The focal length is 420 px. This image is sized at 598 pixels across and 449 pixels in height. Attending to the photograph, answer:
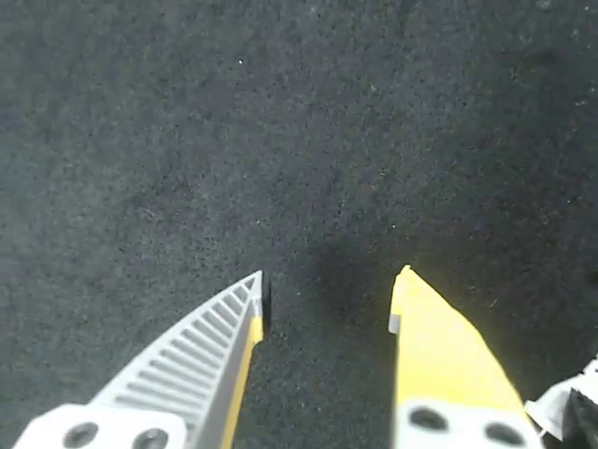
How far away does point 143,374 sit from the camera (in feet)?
0.28

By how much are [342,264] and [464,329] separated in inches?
2.11

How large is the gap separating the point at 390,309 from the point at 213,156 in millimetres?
82

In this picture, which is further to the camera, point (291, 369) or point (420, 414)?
point (291, 369)

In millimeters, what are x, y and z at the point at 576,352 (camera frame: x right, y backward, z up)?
(106, -156, -49)

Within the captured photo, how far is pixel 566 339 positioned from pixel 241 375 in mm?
125

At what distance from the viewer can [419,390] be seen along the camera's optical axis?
0.277ft

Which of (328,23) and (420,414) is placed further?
(328,23)

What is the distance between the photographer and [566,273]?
152 millimetres

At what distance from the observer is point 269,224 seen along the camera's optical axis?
0.487 ft

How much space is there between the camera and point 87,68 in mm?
142

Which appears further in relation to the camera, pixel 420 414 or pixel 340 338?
pixel 340 338

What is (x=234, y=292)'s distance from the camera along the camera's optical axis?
0.384 feet

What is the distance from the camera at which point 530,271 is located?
15.2 cm

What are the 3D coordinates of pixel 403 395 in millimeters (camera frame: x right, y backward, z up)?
(22, -83, -34)

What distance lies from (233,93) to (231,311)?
0.07m

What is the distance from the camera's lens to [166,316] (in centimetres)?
15.2

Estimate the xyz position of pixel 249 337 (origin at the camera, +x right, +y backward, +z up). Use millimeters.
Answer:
(-10, -110, -30)

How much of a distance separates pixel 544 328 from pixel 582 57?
95 mm

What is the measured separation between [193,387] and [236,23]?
11.3 centimetres

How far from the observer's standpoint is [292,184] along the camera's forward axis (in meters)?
0.15
